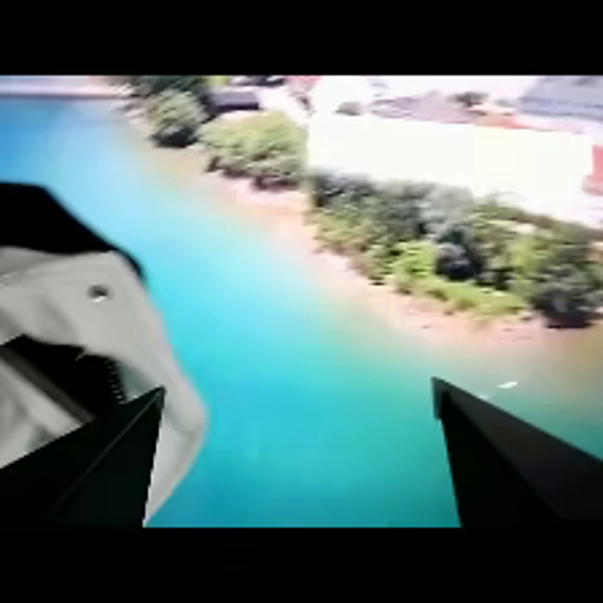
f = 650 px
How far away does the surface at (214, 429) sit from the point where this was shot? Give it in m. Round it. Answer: 0.36 meters
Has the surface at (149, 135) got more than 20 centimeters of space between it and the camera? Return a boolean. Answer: true
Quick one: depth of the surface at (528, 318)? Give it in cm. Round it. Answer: 37 centimeters
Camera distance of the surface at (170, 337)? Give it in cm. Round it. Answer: 35 centimeters
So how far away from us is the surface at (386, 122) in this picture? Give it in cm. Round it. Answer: 37 centimeters
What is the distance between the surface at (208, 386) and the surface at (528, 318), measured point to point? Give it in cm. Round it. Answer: 19 centimeters
